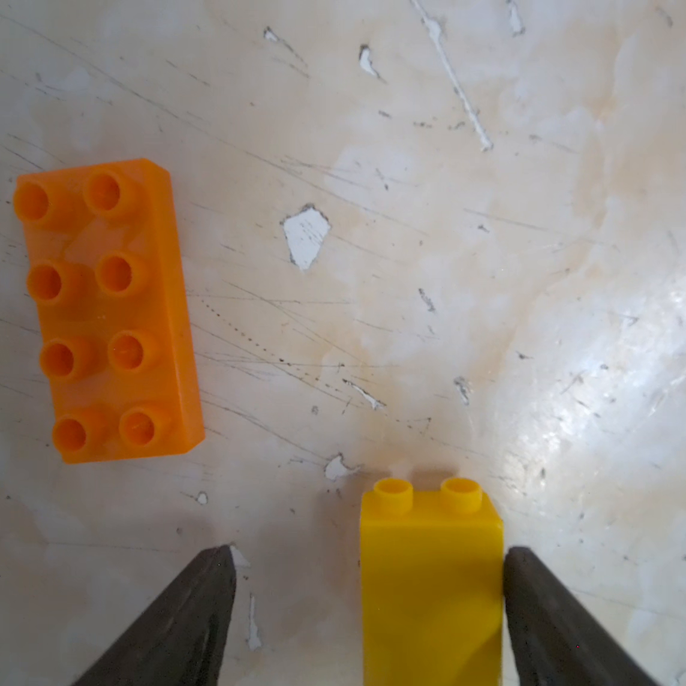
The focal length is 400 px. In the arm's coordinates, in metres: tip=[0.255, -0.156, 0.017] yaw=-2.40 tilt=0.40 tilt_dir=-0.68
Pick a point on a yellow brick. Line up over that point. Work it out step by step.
Yellow brick: pixel (432, 592)
Where the gripper would land: (360, 571)
Error right in the image ~ 0.016 m
Error up in the image ~ 0.001 m
Image right, in the arm's axes = (cos(yaw), sin(yaw)) = (cos(-2.40), sin(-2.40)) = (-0.737, -0.675)
Image up, in the arm's axes = (-sin(yaw), cos(yaw)) = (0.675, -0.737)
Move = error right * image right + error up * image up = 0.016 * (-0.737, -0.675) + 0.001 * (0.675, -0.737) = (-0.011, -0.012) m
Target = tip + move = (0.255, -0.156) + (-0.011, -0.012) = (0.244, -0.168) m
Length of the move = sqrt((-0.011)**2 + (-0.012)**2) = 0.016 m
Lined up before moving (within 0.02 m)? 0.016 < 0.02, so yes
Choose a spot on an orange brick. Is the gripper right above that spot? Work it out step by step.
Orange brick: pixel (110, 311)
Where the gripper would land: (360, 571)
Error right in the image ~ -0.056 m
Error up in the image ~ 0.058 m
Image right, in the arm's axes = (cos(yaw), sin(yaw)) = (cos(-2.40), sin(-2.40)) = (-0.737, -0.675)
Image up, in the arm's axes = (-sin(yaw), cos(yaw)) = (0.675, -0.737)
Move = error right * image right + error up * image up = -0.056 * (-0.737, -0.675) + 0.058 * (0.675, -0.737) = (0.080, -0.005) m
Target = tip + move = (0.255, -0.156) + (0.080, -0.005) = (0.335, -0.161) m
Length of the move = sqrt(0.080**2 + (-0.005)**2) = 0.080 m
Lined up (within 0.02 m)? 0.080 >= 0.02, so no
